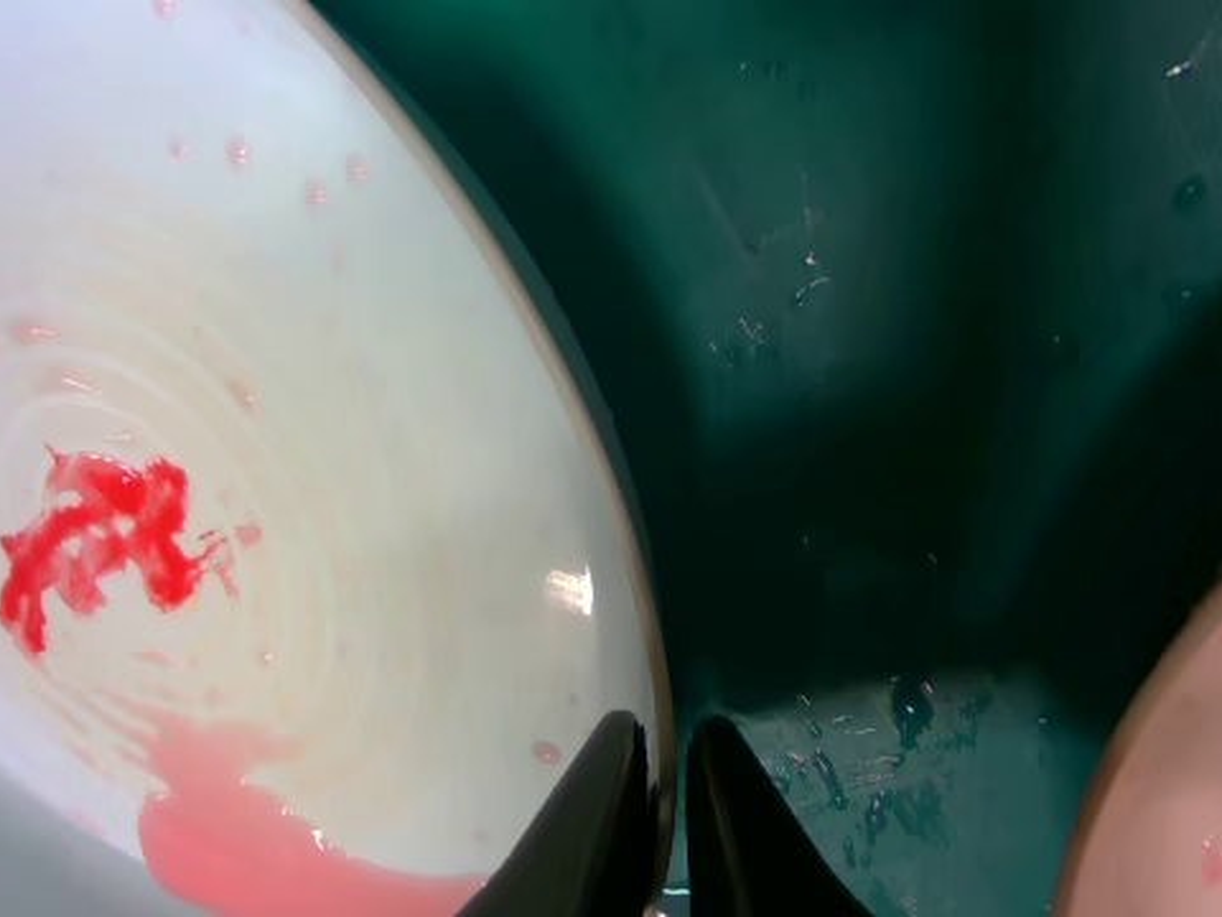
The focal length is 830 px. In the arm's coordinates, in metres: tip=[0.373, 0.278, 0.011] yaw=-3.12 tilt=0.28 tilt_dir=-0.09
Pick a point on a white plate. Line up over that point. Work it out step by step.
White plate: at (189, 278)
Going straight down, the gripper lands at: (680, 715)
Error right in the image ≈ -0.060 m
Error up in the image ≈ 0.050 m
Image right, in the arm's axes = (cos(yaw), sin(yaw)) = (cos(-3.12), sin(-3.12)) = (-1.000, -0.022)
Image up, in the arm's axes = (-sin(yaw), cos(yaw)) = (0.022, -1.000)
Move = error right * image right + error up * image up = -0.060 * (-1.000, -0.022) + 0.050 * (0.022, -1.000) = (0.061, -0.049) m
Goal = tip + move = (0.373, 0.278) + (0.061, -0.049) = (0.434, 0.229) m
Distance to move = sqrt(0.061^2 + (-0.049)^2) = 0.078 m
Lined up to begin with (within 0.02 m)? 0.078 >= 0.02, so no
